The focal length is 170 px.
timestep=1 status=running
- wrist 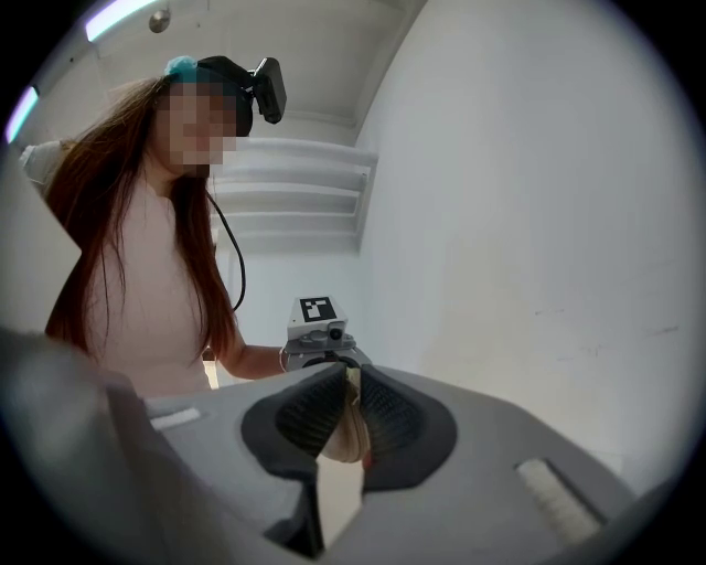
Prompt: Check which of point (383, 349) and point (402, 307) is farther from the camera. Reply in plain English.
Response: Of point (383, 349) and point (402, 307), the more remote from the camera is point (383, 349).

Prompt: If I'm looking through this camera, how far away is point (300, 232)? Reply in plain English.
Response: Along the camera's viewing axis, point (300, 232) is 121.5cm out.

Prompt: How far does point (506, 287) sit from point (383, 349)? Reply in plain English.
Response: Measured in 3D, the distance from point (383, 349) to point (506, 287) is 74.8cm.

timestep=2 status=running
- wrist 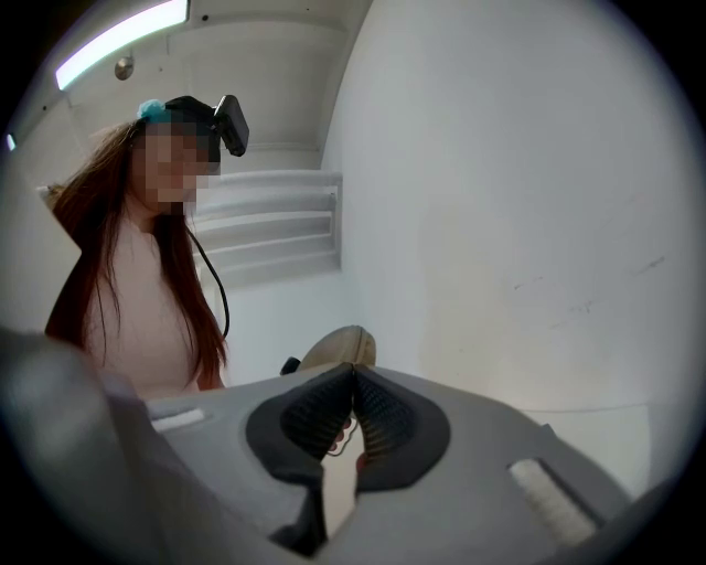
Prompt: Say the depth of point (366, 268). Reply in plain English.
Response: The range from the camera to point (366, 268) is 91.5cm.

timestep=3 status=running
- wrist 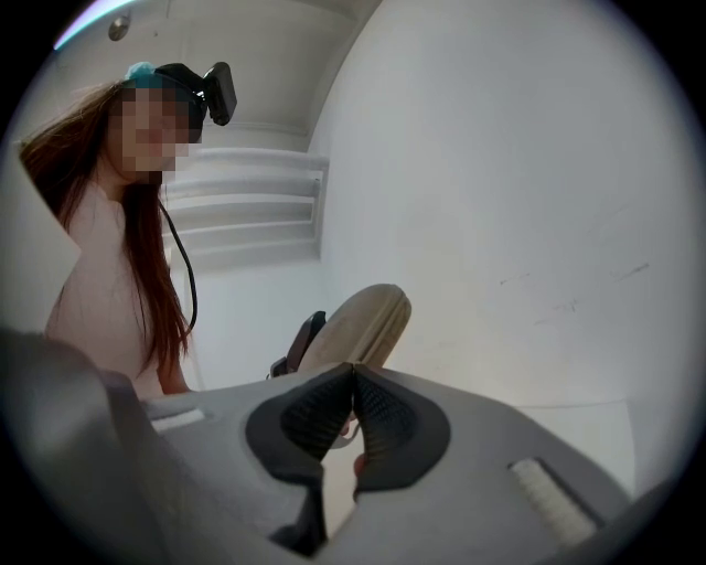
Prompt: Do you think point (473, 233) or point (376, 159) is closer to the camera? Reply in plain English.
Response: Weighing point (473, 233) against point (376, 159) for camera distance, the nearer is point (473, 233).

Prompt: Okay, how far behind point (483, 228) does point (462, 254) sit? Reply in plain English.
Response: Point (462, 254) sits deeper in the scene than point (483, 228), by 5.6cm.

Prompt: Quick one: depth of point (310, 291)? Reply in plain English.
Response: Point (310, 291) has a depth from the camera of 117.5cm.

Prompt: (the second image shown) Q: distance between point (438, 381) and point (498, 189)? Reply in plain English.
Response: distance from point (438, 381) to point (498, 189) is roughly 63.2cm

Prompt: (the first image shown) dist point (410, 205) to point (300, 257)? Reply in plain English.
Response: The segment joining point (410, 205) and point (300, 257) has a length of 83.4cm.

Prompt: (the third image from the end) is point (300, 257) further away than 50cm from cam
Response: Yes

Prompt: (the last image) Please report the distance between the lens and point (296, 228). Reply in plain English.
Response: From the lens, point (296, 228) is about 128.7cm away.

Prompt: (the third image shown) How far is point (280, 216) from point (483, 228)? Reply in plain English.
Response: A string stretched from point (280, 216) to point (483, 228) would measure 133.8cm.

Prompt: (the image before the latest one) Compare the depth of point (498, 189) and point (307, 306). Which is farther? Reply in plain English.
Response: Checking point (498, 189) against point (307, 306), the farther from the camera turns out to be point (307, 306).

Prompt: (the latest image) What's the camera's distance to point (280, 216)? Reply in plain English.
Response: The range from the camera to point (280, 216) is 123.5cm.

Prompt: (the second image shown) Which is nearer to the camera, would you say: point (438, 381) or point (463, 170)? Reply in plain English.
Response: Comparing point (438, 381) with point (463, 170), the nearer to the camera is point (463, 170).

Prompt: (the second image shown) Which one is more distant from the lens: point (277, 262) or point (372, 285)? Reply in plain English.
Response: Of point (277, 262) and point (372, 285), the camera is farther from point (277, 262).

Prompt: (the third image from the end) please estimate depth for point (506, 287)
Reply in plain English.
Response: Point (506, 287) appears at a camera distance of 31.6cm.

